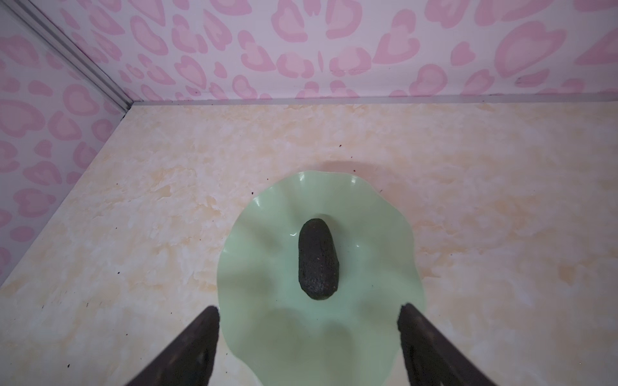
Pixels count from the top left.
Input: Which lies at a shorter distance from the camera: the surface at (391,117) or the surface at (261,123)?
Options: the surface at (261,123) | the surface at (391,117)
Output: the surface at (391,117)
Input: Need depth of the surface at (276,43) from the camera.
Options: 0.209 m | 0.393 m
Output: 0.393 m
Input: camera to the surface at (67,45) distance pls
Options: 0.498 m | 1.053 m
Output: 0.498 m
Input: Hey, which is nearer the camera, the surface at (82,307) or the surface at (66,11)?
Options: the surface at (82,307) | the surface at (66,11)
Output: the surface at (82,307)
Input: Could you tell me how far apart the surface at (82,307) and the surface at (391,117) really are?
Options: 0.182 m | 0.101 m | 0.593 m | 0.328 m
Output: 0.593 m
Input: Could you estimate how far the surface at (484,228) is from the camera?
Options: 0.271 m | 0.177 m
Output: 0.271 m
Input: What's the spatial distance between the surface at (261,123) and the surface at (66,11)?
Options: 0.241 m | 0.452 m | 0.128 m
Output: 0.452 m
